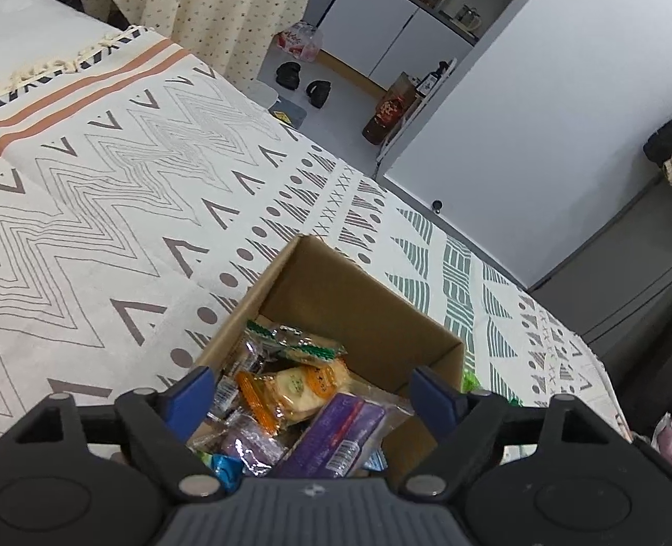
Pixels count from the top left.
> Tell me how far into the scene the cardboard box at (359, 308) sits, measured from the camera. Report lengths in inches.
11.3 in or so.
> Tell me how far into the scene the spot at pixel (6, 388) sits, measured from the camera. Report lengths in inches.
6.5 in or so.
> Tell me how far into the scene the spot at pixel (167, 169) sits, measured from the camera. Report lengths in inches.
14.8 in or so.
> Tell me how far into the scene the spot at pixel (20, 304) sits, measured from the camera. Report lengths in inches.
8.0 in or so.
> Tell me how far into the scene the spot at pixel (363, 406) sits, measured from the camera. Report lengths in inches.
9.4 in or so.
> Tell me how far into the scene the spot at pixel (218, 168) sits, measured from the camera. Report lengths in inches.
16.9 in or so.
